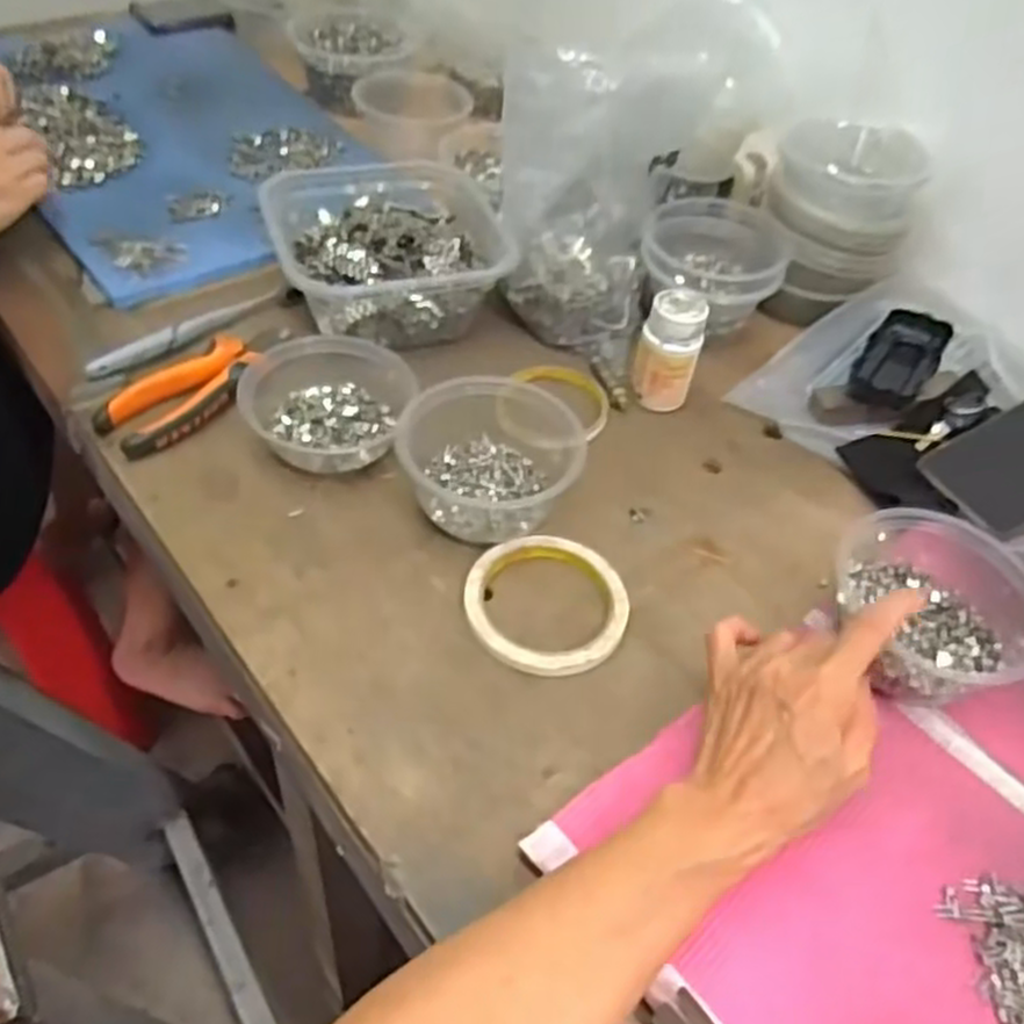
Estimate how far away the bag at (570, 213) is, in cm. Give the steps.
Edge pixels: (572, 47), (570, 348)
True size parallel to the image plane ≈ 22.9 cm
Apparent size = √((572 − 570)² + (348 − 47)²) = 301 px
Focal length ≈ 870 px
Distance from the camera = focal length × true size ÷ apparent size = 870 × 22.9 ÷ 301 = 66.2 cm
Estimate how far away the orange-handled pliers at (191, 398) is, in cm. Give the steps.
Edge pixels: (97, 434), (290, 333)
True size parallel to the image plane ≈ 15.2 cm
Apparent size = √((290 − 97)² + (434 − 333)²) = 218 px
Distance from the camera = focal length × true size ÷ apparent size = 870 × 15.2 ÷ 218 = 60.7 cm
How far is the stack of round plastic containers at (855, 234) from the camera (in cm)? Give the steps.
Edge pixels: (809, 119), (808, 324)
True size parallel to the image plane ≈ 16.9 cm
Apparent size = √((809 − 808)² + (324 − 119)²) = 205 px
Distance from the camera = focal length × true size ÷ apparent size = 870 × 16.9 ÷ 205 = 71.7 cm
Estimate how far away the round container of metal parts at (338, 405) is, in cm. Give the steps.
Edge pixels: (236, 392), (417, 390)
True size parallel to the image plane ≈ 12.4 cm
Apparent size = √((417 − 236)² + (392 − 390)²) = 181 px
Distance from the camera = focal length × true size ÷ apparent size = 870 × 12.4 ÷ 181 = 59.6 cm
